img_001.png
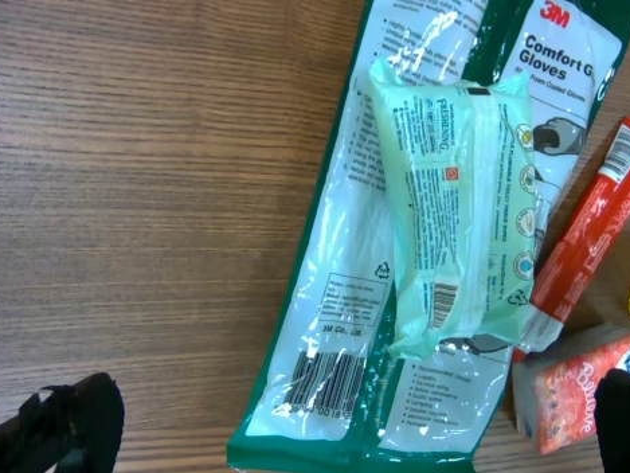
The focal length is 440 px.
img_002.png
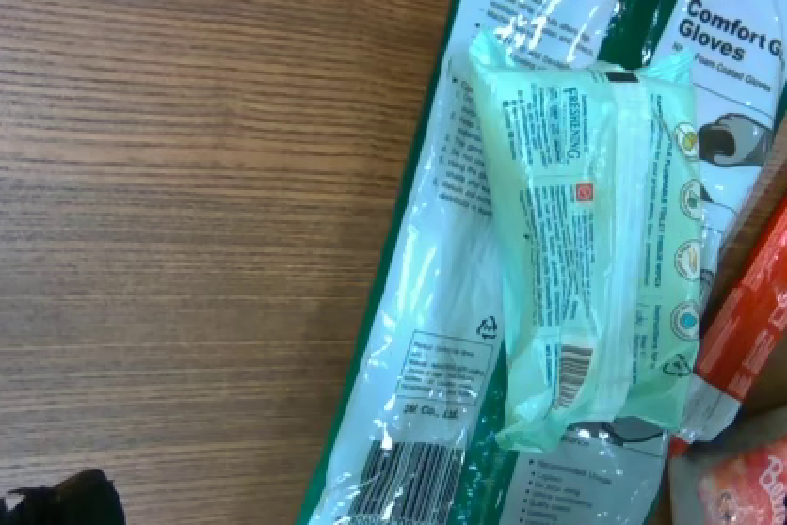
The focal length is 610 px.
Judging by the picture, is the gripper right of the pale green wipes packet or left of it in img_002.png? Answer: left
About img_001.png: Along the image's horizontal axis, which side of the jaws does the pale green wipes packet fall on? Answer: right
